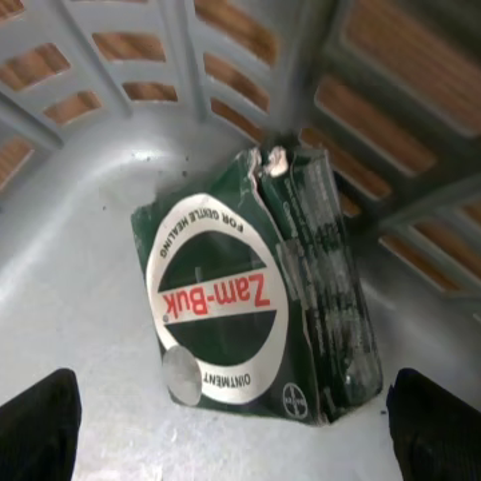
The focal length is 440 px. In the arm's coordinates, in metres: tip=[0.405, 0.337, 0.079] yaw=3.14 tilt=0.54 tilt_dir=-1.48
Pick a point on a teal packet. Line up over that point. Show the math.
Teal packet: pixel (261, 321)
Where the gripper would land: (229, 379)
Error right in the image: about 0.008 m
Error up in the image: about 0.016 m
Image right, in the arm's axes = (cos(yaw), sin(yaw)) = (cos(3.14), sin(3.14)) = (-1.000, 0.002)
Image up, in the arm's axes = (-sin(yaw), cos(yaw)) = (-0.002, -1.000)
Move = error right * image right + error up * image up = 0.008 * (-1.000, 0.002) + 0.016 * (-0.002, -1.000) = (-0.008, -0.016) m
New position = tip + move = (0.405, 0.337) + (-0.008, -0.016) = (0.397, 0.321) m
Length of the move = sqrt((-0.008)^2 + (-0.016)^2) = 0.018 m
Lined up to begin with (within 0.02 m)? 0.018 < 0.02, so yes
